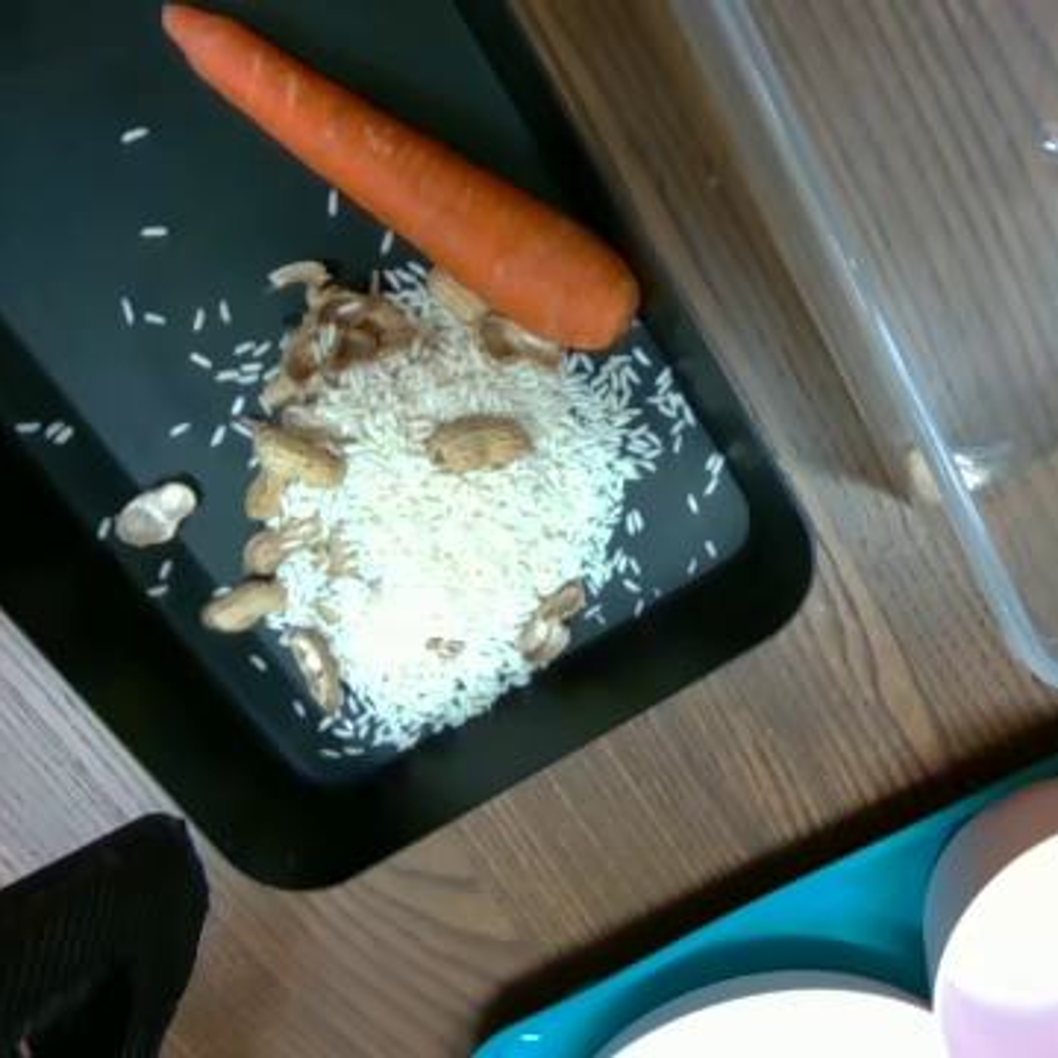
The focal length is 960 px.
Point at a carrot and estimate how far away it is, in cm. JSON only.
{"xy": [542, 268], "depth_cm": 23.7}
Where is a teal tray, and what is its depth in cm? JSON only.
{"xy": [841, 924], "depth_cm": 33.5}
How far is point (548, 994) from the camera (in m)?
0.340
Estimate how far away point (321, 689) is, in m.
0.292
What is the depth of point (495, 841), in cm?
31.9
